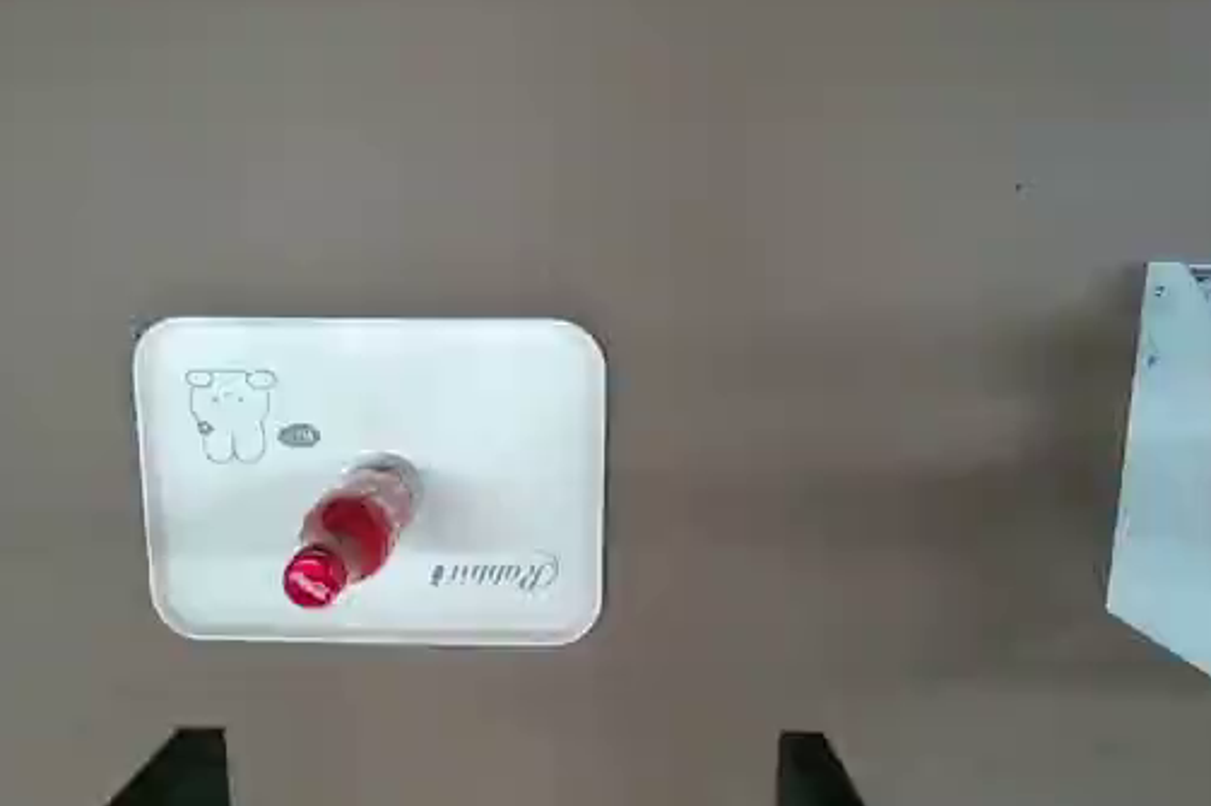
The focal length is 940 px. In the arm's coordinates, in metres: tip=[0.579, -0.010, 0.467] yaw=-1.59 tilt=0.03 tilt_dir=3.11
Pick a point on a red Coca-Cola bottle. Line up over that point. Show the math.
Red Coca-Cola bottle: at (352, 525)
Going straight down, the gripper lands at: (557, 411)
Gap right in the image ~ -0.106 m
Gap up in the image ~ -0.045 m
Image right, in the arm's axes = (cos(yaw), sin(yaw)) = (cos(-1.59), sin(-1.59)) = (-0.019, -1.000)
Image up, in the arm's axes = (-sin(yaw), cos(yaw)) = (1.000, -0.019)
Move = gap right * image right + gap up * image up = -0.106 * (-0.019, -1.000) + (-0.045) * (1.000, -0.019) = (-0.043, 0.107) m
New position = tip + move = (0.579, -0.010) + (-0.043, 0.107) = (0.536, 0.097) m
Length of the move = sqrt((-0.043)**2 + 0.107**2) = 0.115 m
Lined up already (within 0.02 m)? 0.115 >= 0.02, so no
